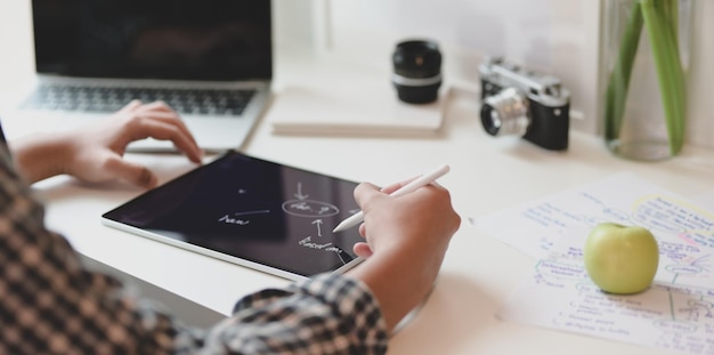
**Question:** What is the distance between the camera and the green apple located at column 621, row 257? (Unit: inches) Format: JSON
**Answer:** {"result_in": 57.1}

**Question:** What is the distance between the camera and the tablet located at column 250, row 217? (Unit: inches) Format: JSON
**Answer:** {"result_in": 64.3}

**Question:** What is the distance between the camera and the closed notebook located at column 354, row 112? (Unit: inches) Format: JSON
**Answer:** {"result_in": 74.7}

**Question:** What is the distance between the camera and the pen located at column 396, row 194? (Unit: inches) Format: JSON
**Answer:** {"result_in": 60.4}

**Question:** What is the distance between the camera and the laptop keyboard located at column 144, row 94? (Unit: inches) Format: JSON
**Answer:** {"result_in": 77.0}

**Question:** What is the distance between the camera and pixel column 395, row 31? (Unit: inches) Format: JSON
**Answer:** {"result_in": 81.4}

